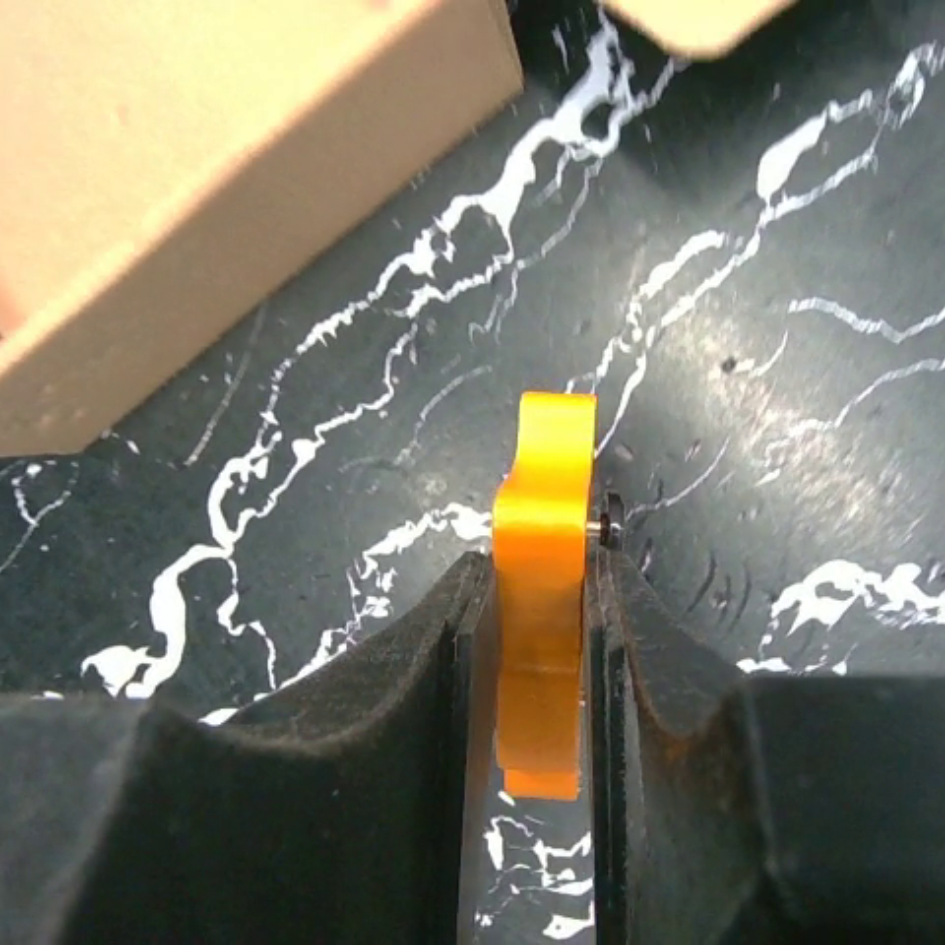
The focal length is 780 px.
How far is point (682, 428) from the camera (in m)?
0.227
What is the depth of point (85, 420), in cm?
22.9
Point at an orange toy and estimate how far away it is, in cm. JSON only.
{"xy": [546, 493], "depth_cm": 13.2}
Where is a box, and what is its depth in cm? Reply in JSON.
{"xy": [160, 156], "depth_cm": 23.6}
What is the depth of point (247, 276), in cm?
21.7
